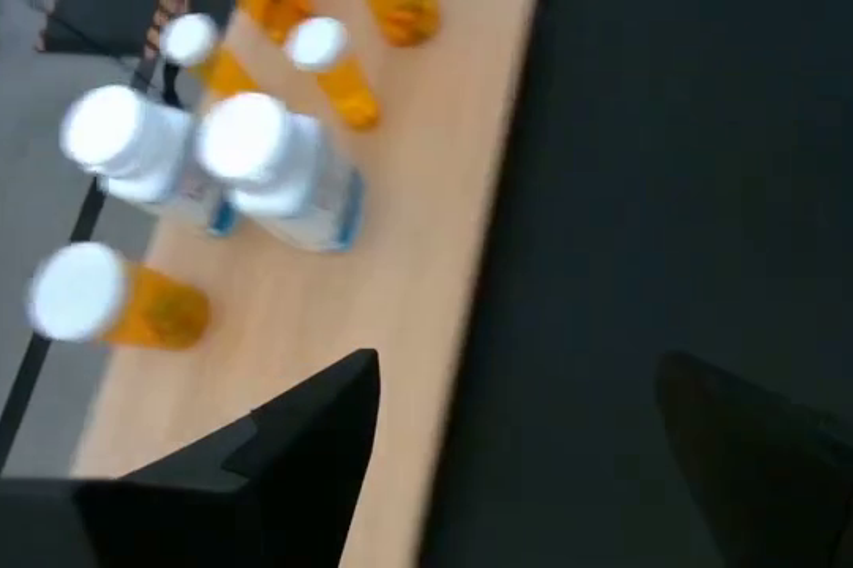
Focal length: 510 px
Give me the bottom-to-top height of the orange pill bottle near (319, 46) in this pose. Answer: about 2.4 inches
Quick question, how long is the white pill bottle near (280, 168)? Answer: about 3.5 inches
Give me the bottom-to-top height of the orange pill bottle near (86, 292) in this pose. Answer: about 2.6 inches
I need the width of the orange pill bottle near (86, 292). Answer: about 1.6 inches
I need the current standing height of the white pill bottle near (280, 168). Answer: about 3.3 inches
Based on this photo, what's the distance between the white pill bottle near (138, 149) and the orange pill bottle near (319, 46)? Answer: about 3.7 inches
